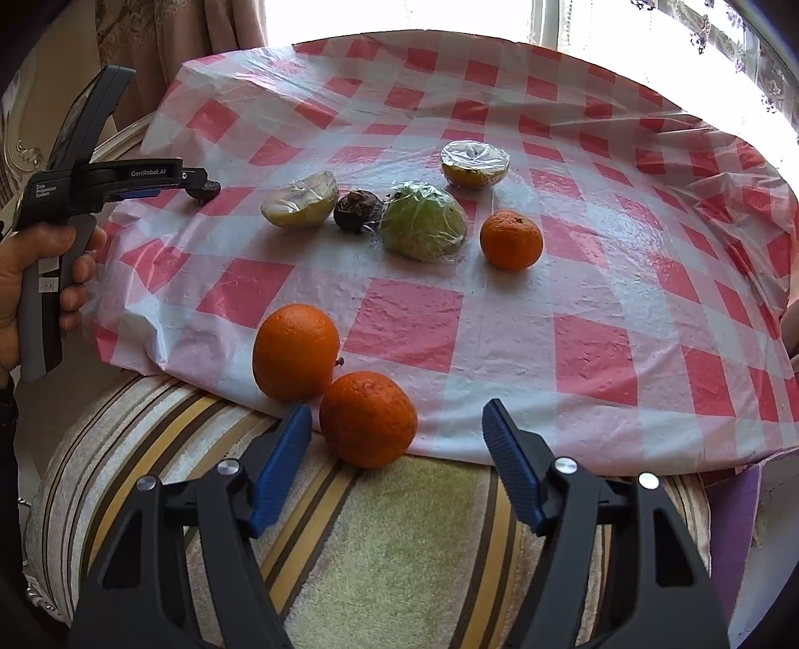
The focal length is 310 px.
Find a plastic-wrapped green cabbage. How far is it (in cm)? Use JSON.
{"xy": [423, 224], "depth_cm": 18.2}
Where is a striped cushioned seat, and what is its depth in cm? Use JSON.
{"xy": [414, 553], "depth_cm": 8.6}
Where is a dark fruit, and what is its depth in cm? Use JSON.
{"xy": [359, 208], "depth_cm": 20.7}
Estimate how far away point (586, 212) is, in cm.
24.3
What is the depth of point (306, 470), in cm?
11.3
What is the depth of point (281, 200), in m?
0.203
